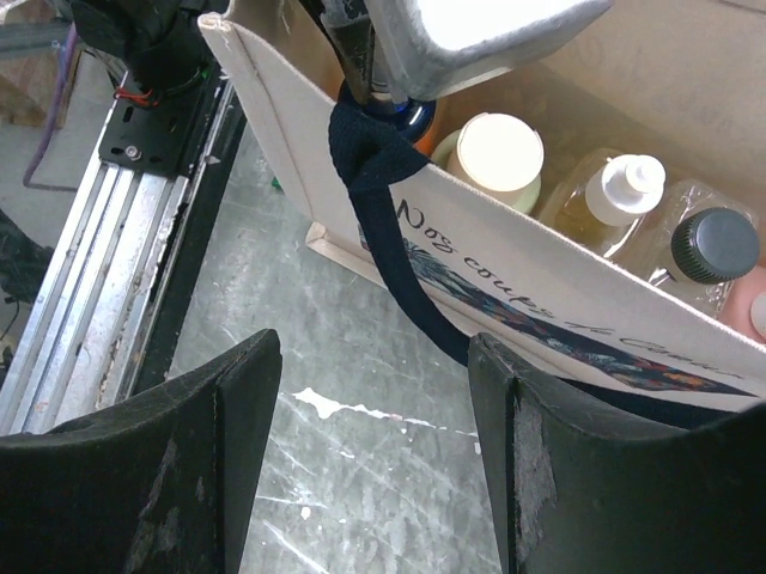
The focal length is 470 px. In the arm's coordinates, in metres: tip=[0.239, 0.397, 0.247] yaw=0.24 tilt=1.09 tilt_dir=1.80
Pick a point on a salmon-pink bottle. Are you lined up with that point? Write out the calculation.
Salmon-pink bottle: pixel (743, 313)
Where the gripper would land if lowered vertically: (381, 363)
Gap right in the image ≈ 0.201 m
Gap up in the image ≈ 0.024 m
Image right, in the arm's axes = (cos(yaw), sin(yaw)) = (cos(0.24), sin(0.24)) = (0.971, 0.238)
Image up, in the arm's axes = (-sin(yaw), cos(yaw)) = (-0.238, 0.971)
Move = gap right × image right + gap up × image up = 0.201 × (0.971, 0.238) + 0.024 × (-0.238, 0.971) = (0.189, 0.071) m
New position = tip + move = (0.239, 0.397) + (0.189, 0.071) = (0.428, 0.468) m
Distance to move = √(0.189² + 0.071²) = 0.202 m
Lined up (within 0.02 m)? 0.202 ≥ 0.02, so no
